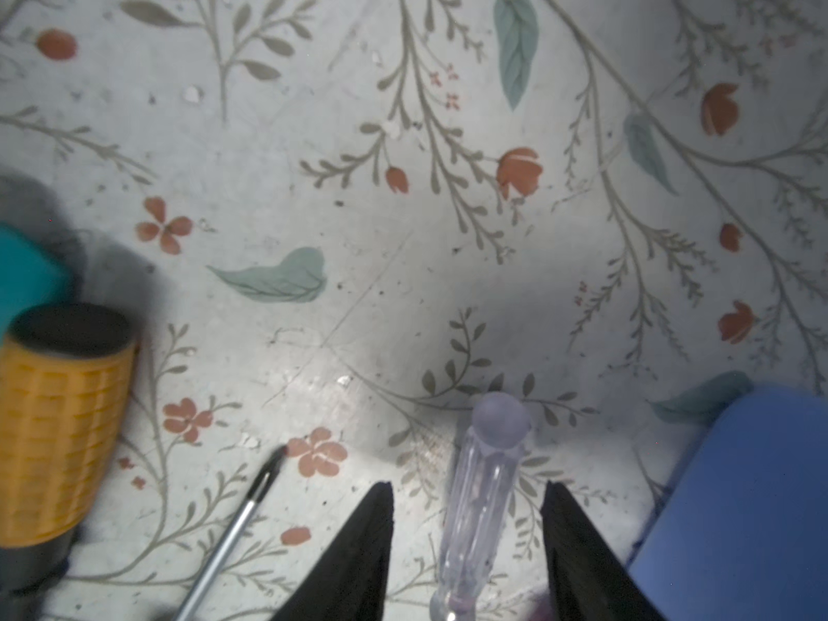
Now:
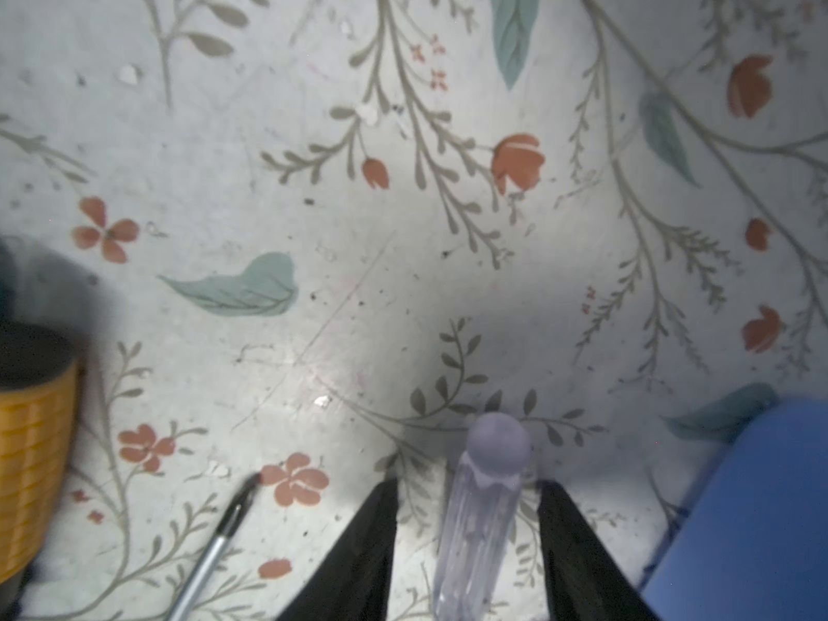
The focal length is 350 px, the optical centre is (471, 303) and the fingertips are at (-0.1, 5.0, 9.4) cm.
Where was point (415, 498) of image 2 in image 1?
[424, 472]
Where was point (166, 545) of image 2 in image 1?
[199, 511]
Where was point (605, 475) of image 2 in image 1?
[597, 453]
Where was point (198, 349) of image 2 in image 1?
[237, 331]
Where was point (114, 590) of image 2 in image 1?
[150, 552]
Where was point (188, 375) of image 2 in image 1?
[227, 354]
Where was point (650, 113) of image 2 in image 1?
[634, 131]
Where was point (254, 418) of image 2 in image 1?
[283, 395]
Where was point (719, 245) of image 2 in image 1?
[696, 246]
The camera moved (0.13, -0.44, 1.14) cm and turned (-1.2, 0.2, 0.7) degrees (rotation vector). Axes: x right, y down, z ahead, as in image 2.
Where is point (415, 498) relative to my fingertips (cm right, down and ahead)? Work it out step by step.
In image 1: (424, 472)
Lens distortion: small
Without the rotation = (424, 472) rotated by (1.2, -0.2, -0.7) degrees = (425, 464)
Shift in y = 464 − 498 = -34 px
Pixels from centre = 464 − 303 = 161 px
Depth = (focal length × move down − pixels from centre × move ahead) / shift = (350 × (-0.44) − 161 × 1.14) / (-34) = (-154 − 183.54) / (-34) = -337.54 / (-34) = 9.9 cm
Right of the camera ≈ -1.6 cm
Down from the camera ≈ 5.2 cm
From the fingertips = (right, down, depth) − fingertips = (-1.6, 5.2, 9.9) − (-0.1, 5.0, 9.4) = (-1.5, 0.2, 0.5) cm
Between the fingers? yes
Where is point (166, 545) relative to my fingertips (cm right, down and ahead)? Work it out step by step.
In image 1: (199, 511)
Lens distortion: small
Without the rotation = (199, 511) rotated by (1.2, -0.2, -0.7) degrees = (203, 505)
Shift in y = 505 − 545 = -40 px
Pixels from centre = 505 − 303 = 202 px
Depth = (focal length × move down − pixels from centre × move ahead) / shift = (350 × (-0.44) − 202 × 1.14) / (-40) = (-154 − 230.28) / (-40) = -384.28 / (-40) = 9.6 cm
Right of the camera ≈ -8.4 cm
Down from the camera ≈ 6.3 cm
From the fingertips = (right, down, depth) − fingertips = (-8.4, 6.3, 9.6) − (-0.1, 5.0, 9.4) = (-8.3, 1.3, 0.2) cm
Between the fingers? no
